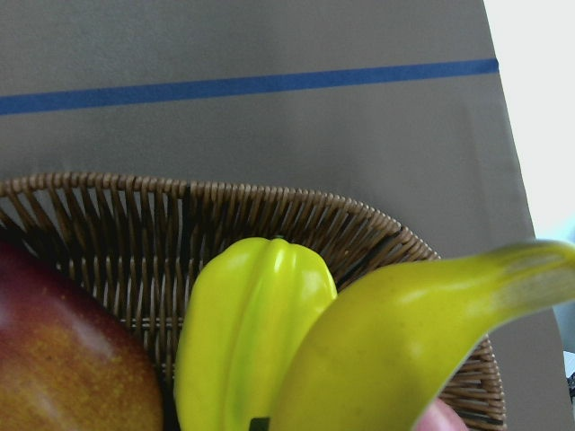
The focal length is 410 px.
The depth of point (399, 239) exceeds that of point (309, 278) by 0.04 m.
Measured from the camera, the farther of point (517, 313) and point (394, 373) is point (517, 313).
From the viewpoint of this photo, point (328, 284) is 0.18 m away.
From where the picture was taken, point (420, 305) is about 0.15 m away.
From the viewpoint of this photo, point (363, 113) is 0.26 m away.
